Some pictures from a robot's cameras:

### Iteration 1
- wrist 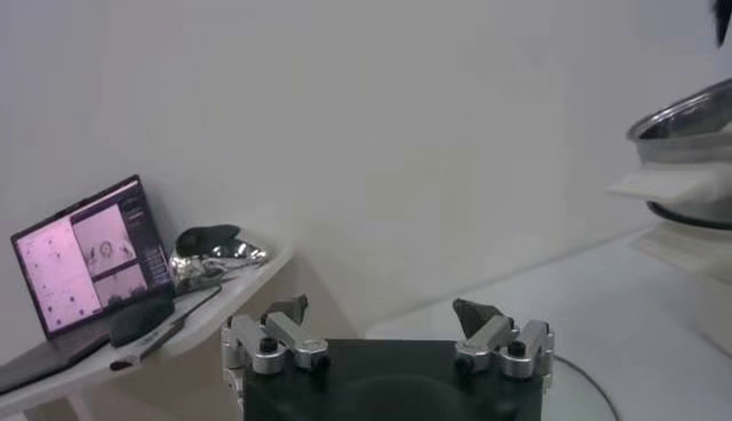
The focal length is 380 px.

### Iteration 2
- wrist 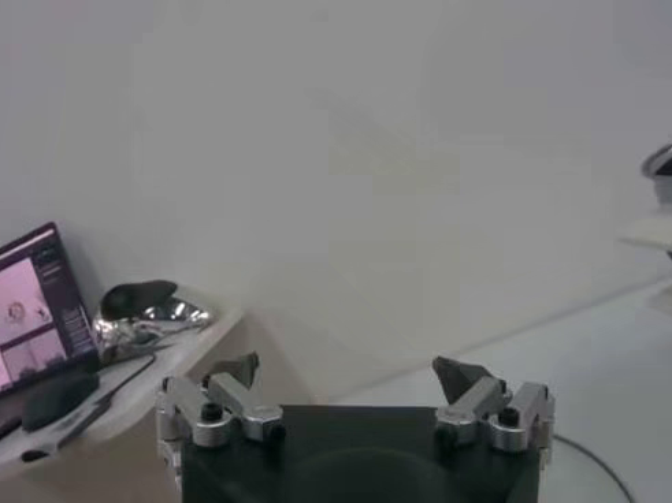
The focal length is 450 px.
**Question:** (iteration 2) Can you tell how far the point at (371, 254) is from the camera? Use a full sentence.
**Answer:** The range from the camera to the point at (371, 254) is 71 cm.

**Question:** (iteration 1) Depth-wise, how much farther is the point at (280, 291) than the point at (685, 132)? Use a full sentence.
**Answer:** The point at (280, 291) sits deeper in the scene than the point at (685, 132), by 40 cm.

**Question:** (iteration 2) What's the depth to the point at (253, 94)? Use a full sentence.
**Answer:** The distance between the lens and the point at (253, 94) is 69 cm.

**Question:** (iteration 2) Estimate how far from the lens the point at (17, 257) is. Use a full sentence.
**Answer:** Looking through the camera, the point at (17, 257) is about 80 cm away.

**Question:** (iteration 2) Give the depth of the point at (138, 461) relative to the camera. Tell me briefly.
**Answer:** The depth at the point at (138, 461) is 86 cm.

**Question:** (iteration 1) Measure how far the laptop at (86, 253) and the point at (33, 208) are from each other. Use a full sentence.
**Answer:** The straight-line distance between the laptop at (86, 253) and the point at (33, 208) is 18 cm.

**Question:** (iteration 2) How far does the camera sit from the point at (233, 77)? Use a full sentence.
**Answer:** The photo places the point at (233, 77) at a depth of 69 cm.

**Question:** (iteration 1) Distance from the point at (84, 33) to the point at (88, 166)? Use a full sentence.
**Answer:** The direct distance between the point at (88, 166) and the point at (84, 33) works out to 27 cm.

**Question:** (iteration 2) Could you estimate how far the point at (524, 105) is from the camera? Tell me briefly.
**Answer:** The depth of the point at (524, 105) is 64 cm.

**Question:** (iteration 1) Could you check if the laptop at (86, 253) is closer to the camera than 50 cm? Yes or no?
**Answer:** no

